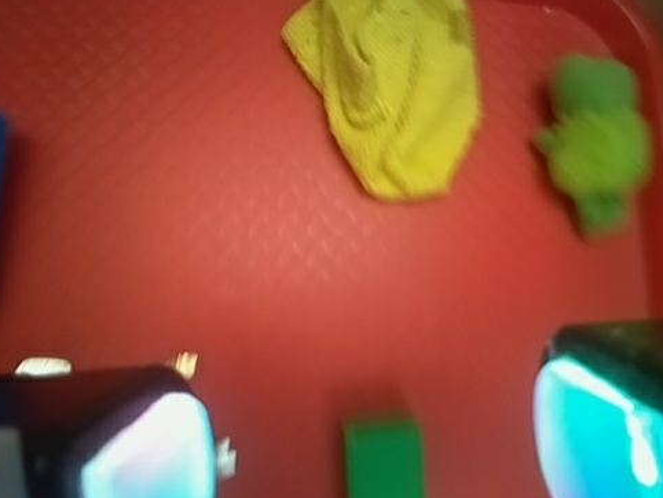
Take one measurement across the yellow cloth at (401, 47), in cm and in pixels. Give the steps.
Actual size ≈ 7.7 cm
Edges: (294, 54), (473, 44)
Apparent size = √((473 − 294)² + (54 − 44)²) = 179 px
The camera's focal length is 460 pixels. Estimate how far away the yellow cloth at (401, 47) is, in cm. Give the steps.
Depth = focal length × actual size / apparent size = 460 × 7.7 / 179 = 19.8 cm
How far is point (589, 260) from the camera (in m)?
0.207
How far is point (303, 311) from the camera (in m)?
0.182
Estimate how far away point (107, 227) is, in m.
0.172
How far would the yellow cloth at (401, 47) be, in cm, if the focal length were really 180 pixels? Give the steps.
Depth = focal length × actual size / apparent size = 180 × 7.7 / 179 = 7.7 cm
